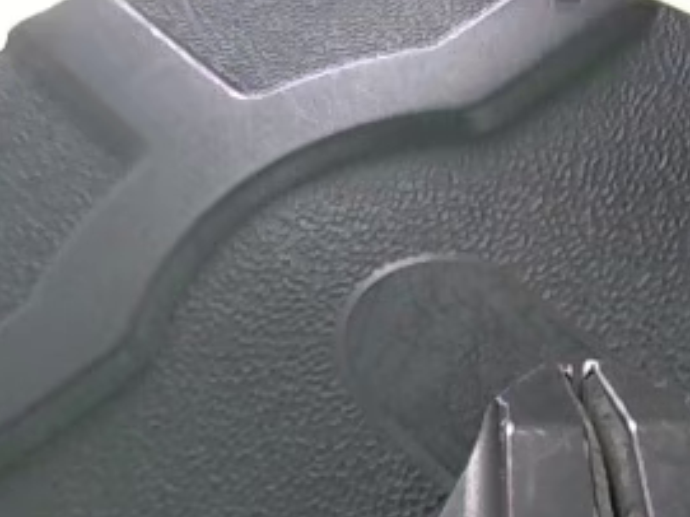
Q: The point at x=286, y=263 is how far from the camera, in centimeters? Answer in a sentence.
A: From where the picture was taken, the point at x=286, y=263 is about 14.2 centimeters away.
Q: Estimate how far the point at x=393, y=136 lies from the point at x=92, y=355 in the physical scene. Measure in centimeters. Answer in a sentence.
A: The estimated distance from the point at x=393, y=136 to the point at x=92, y=355 is 5.4 centimeters.
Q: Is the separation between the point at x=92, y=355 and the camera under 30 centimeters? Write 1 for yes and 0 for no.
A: 1
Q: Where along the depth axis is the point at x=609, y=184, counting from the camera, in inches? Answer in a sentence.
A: The point at x=609, y=184 is at a depth of 5.5 inches.
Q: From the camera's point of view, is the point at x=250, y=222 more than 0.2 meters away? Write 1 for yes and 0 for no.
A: 0
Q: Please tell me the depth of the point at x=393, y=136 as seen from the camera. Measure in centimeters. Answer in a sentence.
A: From the lens, the point at x=393, y=136 is about 15.5 centimeters away.
